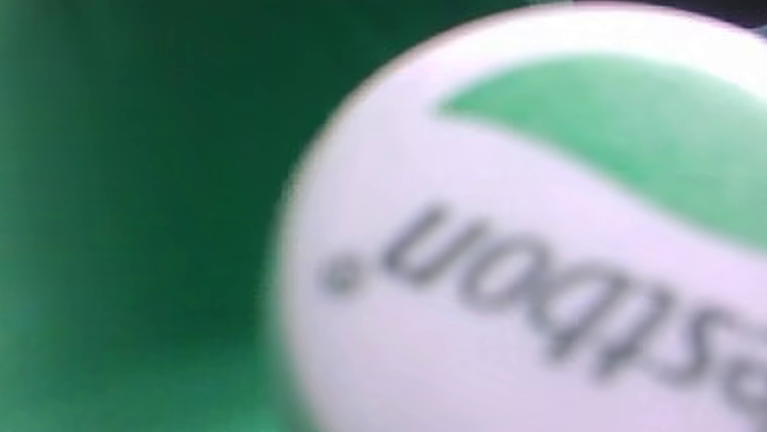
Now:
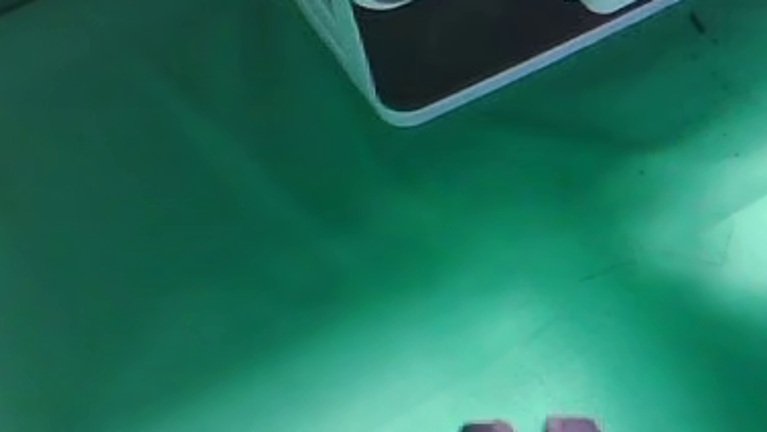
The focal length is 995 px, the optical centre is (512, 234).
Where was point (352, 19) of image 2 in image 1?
out of view
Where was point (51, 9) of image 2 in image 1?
out of view
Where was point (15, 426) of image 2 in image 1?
[159, 312]
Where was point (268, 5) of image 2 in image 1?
out of view
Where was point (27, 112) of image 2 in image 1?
[212, 16]
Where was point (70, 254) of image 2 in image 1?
[237, 154]
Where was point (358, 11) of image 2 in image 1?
out of view
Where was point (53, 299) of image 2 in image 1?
[215, 194]
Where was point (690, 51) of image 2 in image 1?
out of view
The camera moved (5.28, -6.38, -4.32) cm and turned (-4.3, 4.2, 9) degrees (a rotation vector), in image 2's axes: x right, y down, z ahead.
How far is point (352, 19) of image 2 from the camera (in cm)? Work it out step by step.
Same point in image 1: out of view, so can't triangulate
Depth ≈ 52.4 cm
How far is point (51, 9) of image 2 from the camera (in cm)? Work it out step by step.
Same point in image 1: out of view, so can't triangulate
Depth ≈ 64.3 cm
